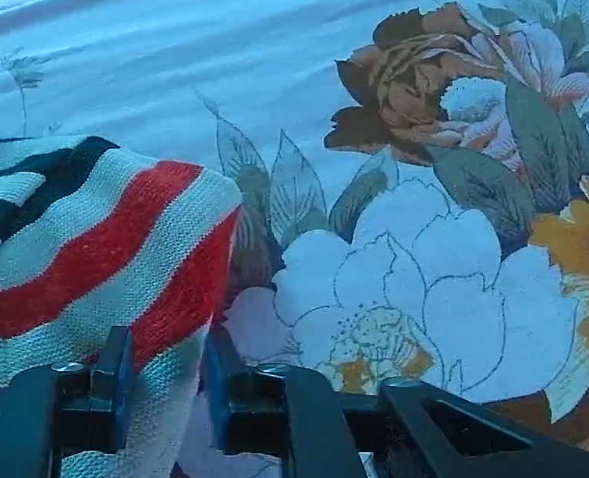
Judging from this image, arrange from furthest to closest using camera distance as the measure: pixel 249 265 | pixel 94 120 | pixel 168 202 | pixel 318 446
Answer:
pixel 94 120, pixel 249 265, pixel 168 202, pixel 318 446

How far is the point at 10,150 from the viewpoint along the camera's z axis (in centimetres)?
23.7

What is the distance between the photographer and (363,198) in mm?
231

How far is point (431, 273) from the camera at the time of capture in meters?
0.205

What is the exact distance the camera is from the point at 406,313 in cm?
19.7

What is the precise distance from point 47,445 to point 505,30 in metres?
0.288

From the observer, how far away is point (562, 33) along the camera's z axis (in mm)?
270

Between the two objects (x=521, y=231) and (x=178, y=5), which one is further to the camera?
(x=178, y=5)

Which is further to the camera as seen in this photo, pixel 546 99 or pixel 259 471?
pixel 546 99

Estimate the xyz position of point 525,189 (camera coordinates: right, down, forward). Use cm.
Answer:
(9.3, -1.8, 21.9)

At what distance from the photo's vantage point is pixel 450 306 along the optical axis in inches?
7.69

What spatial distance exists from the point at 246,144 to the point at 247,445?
18.4 cm

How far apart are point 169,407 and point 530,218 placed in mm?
147

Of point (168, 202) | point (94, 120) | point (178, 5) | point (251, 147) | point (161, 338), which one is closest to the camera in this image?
point (161, 338)

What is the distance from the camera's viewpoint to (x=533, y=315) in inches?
7.36

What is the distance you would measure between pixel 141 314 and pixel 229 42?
7.59 inches

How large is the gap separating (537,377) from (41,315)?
15.9 centimetres

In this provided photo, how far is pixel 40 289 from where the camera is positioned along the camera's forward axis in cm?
17.5

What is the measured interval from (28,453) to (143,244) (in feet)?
0.412

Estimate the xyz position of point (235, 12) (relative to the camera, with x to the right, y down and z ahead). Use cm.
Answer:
(-3.2, -13.5, 32.9)

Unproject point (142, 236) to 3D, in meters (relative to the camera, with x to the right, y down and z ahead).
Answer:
(-0.050, -0.001, 0.188)

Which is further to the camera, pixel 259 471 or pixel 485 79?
pixel 485 79

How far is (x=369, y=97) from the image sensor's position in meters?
0.266
